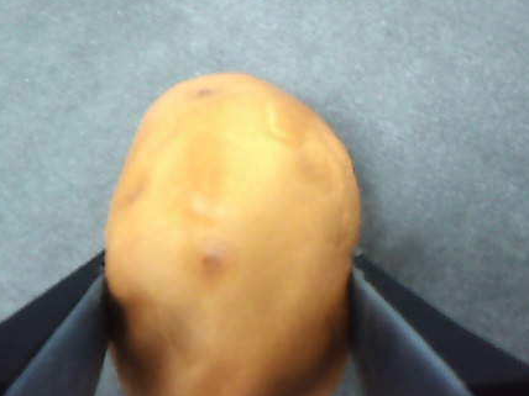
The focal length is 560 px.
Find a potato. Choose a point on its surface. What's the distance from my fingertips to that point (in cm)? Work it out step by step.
Where the fingertips would meet: pixel (235, 266), depth ≈ 13.4 cm
Potato: pixel (232, 230), depth ≈ 10.0 cm
Forward = object depth − fingertip depth = 10.0 − 13.4 = -3.4 cm
Right of the fingertips ≈ 0.0 cm
Down from the fingertips ≈ -1.3 cm
Total distance = √(forward² + right² + down²) = √((-3.4)² + 0.0² + (-1.3)²) = 3.6 cm
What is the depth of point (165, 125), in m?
0.118
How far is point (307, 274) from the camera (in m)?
0.105
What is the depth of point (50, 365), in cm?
9.0
